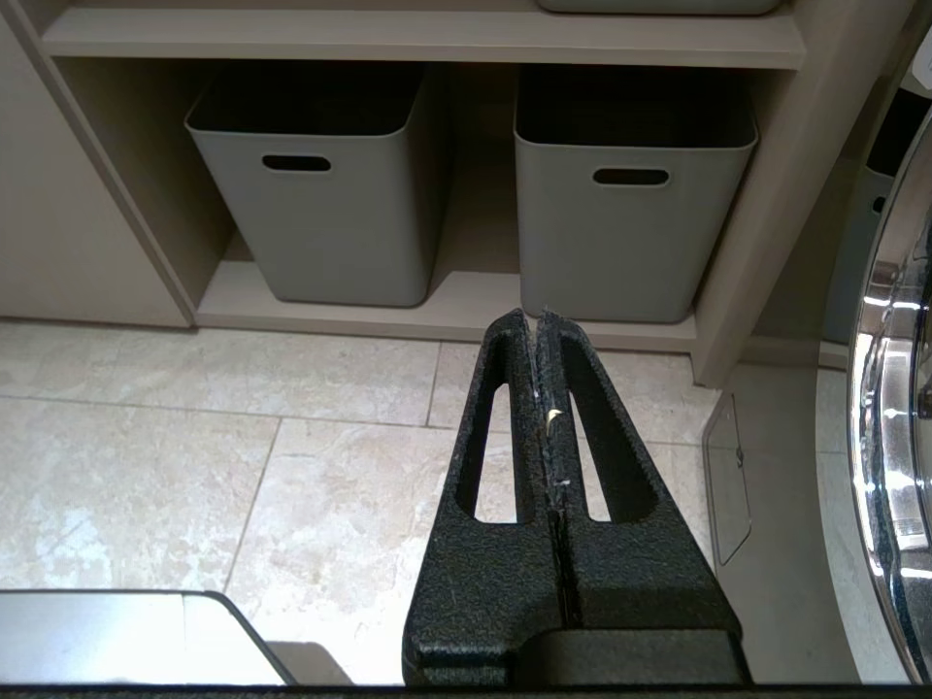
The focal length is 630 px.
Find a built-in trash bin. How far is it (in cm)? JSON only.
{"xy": [610, 119], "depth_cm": 89.0}
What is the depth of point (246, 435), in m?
0.833
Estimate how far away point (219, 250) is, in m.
0.970
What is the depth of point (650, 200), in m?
0.691
